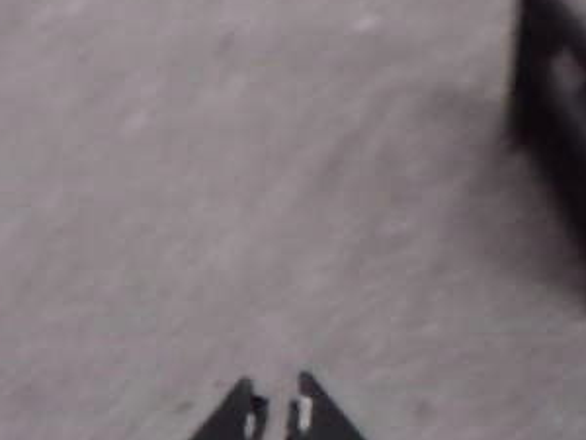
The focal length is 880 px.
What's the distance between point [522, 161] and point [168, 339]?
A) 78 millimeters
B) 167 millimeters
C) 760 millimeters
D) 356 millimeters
B) 167 millimeters
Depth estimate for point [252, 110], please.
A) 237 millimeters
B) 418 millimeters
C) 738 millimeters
B) 418 millimeters
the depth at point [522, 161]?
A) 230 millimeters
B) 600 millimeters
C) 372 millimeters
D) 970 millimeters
C) 372 millimeters
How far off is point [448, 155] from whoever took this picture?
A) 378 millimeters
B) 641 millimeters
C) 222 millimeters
A) 378 millimeters
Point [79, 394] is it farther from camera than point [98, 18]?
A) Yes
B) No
B) No
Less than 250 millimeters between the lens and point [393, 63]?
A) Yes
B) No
B) No
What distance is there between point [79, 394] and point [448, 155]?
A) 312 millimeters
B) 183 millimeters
B) 183 millimeters
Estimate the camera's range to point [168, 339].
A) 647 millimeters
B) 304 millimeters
B) 304 millimeters
